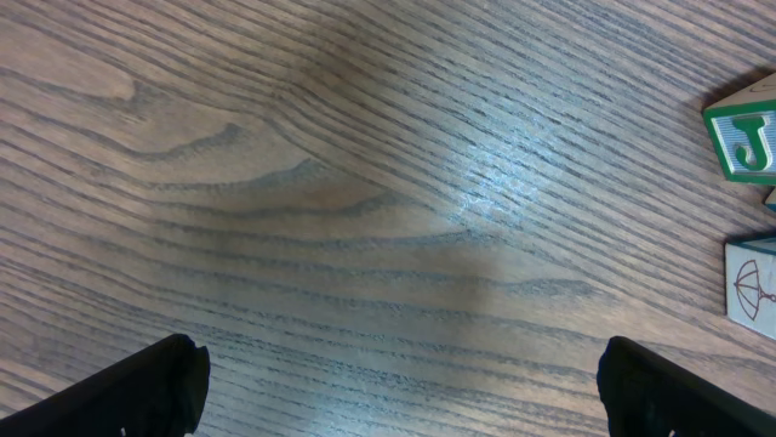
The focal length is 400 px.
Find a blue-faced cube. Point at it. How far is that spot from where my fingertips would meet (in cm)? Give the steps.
Where the fingertips would meet: pixel (385, 358), depth ≈ 9.5 cm
Blue-faced cube: pixel (740, 117), depth ≈ 12.6 cm
Ahead = object depth - fingertip depth = 12.6 - 9.5 = 3.1 cm
Right of the fingertips ≈ 11.5 cm
Down from the fingertips ≈ -6.7 cm
Straight-line distance = √(ahead² + right² + down²) = √(3.1² + 11.5² + (-6.7)²) = 13.7 cm
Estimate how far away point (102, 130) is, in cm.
14.4
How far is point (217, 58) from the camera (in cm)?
14.0
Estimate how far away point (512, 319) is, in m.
0.155
